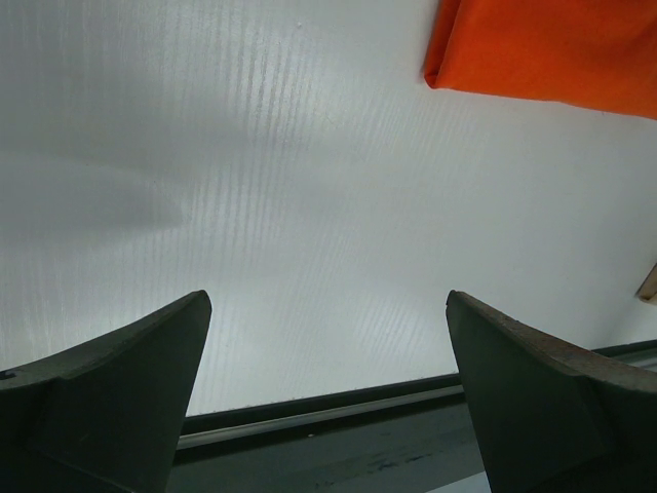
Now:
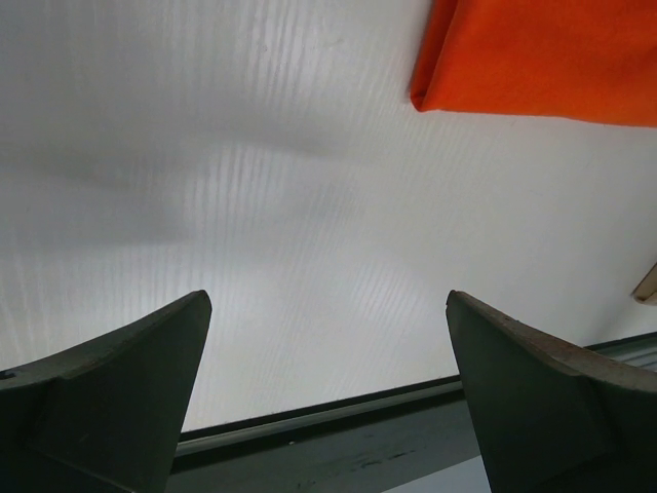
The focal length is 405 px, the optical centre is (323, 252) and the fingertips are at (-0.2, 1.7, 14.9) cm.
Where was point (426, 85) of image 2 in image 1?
[438, 64]
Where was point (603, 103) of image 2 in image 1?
[597, 87]
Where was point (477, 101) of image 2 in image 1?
[484, 80]
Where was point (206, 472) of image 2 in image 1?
[221, 466]
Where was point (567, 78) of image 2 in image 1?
[563, 61]
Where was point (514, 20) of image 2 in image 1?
[515, 3]
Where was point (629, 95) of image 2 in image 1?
[621, 80]
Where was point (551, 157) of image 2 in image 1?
[551, 145]
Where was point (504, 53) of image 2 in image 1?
[507, 35]
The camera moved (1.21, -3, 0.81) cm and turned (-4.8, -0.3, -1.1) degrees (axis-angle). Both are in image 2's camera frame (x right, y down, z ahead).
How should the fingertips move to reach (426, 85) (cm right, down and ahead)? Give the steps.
Same point in image 1: (438, 64)
Lens distortion: small
Corrected for the turn = (438, 64) rotated by (4.8, 0.3, 1.1) degrees = (450, 23)
Parallax in y = 23 - 85 = -62 px
Pixels from centre = 23 - 252 = -229 px
Depth = (focal length × move down - pixels from centre × move ahead) / parallax = (405 × (-3) - (-229) × 0.81) / (-62) = (-1215 - (-185.49)) / (-62) = -1029.51 / (-62) = 16.6 cm
Right of the camera = (x - centre x) × depth / focal length = (426 - 323) × 16.6 / 405 = 4.2 cm
Down from the camera = (y - centre y) × depth / focal length = (85 - 252) × 16.6 / 405 = -6.8 cm
Offset = (right, down, depth) - fingertips = (4.2, -6.8, 16.6) - (-0.2, 1.7, 14.9) = (4.4, -8.5, 1.7) cm
Between the fingers? no
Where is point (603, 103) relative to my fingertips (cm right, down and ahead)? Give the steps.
Same point in image 1: (597, 87)
Lens distortion: small
Corrected for the turn = (597, 87) rotated by (4.8, 0.3, 1.1) degrees = (614, 51)
Parallax in y = 51 - 103 = -52 px
Pixels from centre = 51 - 252 = -201 px
Depth = (focal length × move down - pixels from centre × move ahead) / parallax = (405 × (-3) - (-201) × 0.81) / (-52) = (-1215 - (-162.81)) / (-52) = -1052.19 / (-52) = 20.2 cm
Right of the camera ≈ 14.4 cm
Down from the camera ≈ -7.6 cm
Offset = (right, down, depth) - fingertips = (14.4, -7.6, 20.2) - (-0.2, 1.7, 14.9) = (14.6, -9.3, 5.3) cm
Between the fingers? no
